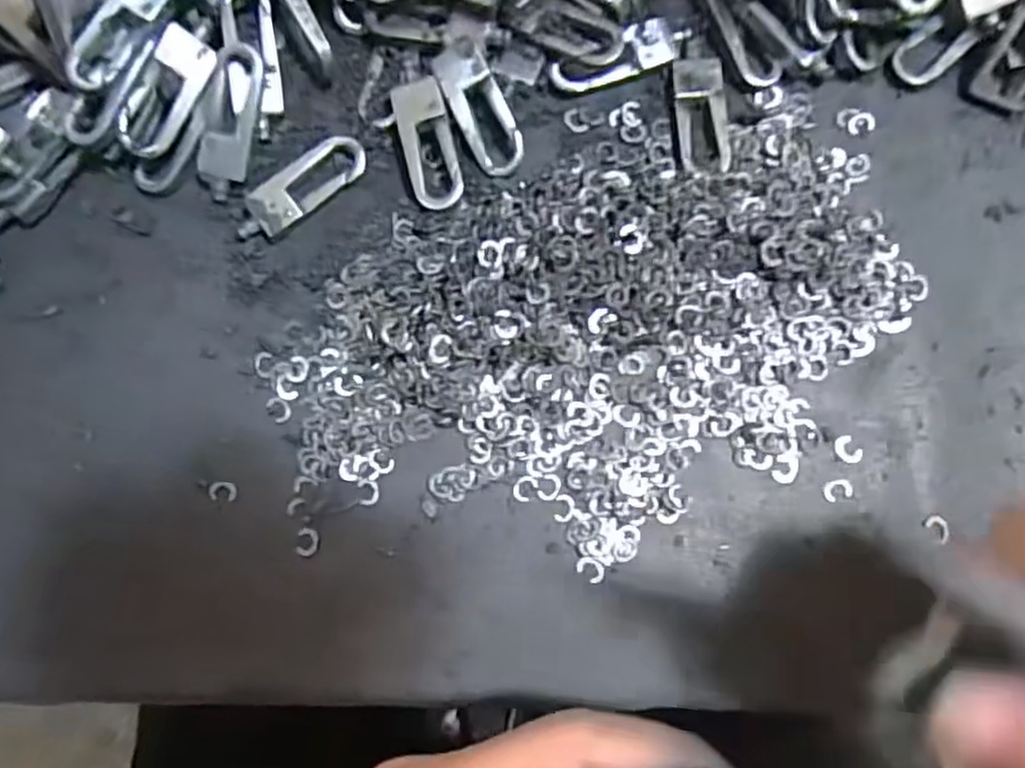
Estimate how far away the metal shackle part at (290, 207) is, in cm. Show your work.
Edge pixels: (237, 233), (361, 145)
Actual span ≈ 4.6 cm
Apparent span = √((361 − 237)² + (233 − 145)²) = 152 px
Focal length ≈ 690 px
Distance from the camera = focal length × actual span / apparent span = 690 × 4.6 / 152 = 20.9 cm
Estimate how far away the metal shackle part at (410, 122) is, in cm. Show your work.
Edge pixels: (413, 80), (444, 210)
Actual span ≈ 4.0 cm
Apparent span = √((444 − 413)² + (210 − 80)²) = 134 px
Distance from the camera = focal length × actual span / apparent span = 690 × 4.0 / 134 = 20.6 cm
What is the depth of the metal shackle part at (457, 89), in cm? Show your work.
Edge pixels: (449, 45), (509, 175)
Actual span ≈ 4.3 cm
Apparent span = √((509 − 449)² + (175 − 45)²) = 143 px
Distance from the camera = focal length × actual span / apparent span = 690 × 4.3 / 143 = 20.7 cm
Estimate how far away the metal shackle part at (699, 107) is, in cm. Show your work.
Edge pixels: (693, 56), (706, 170)
Actual span ≈ 3.5 cm
Apparent span = √((706 − 693)² + (170 − 56)²) = 115 px
Distance from the camera = focal length × actual span / apparent span = 690 × 3.5 / 115 = 21.0 cm
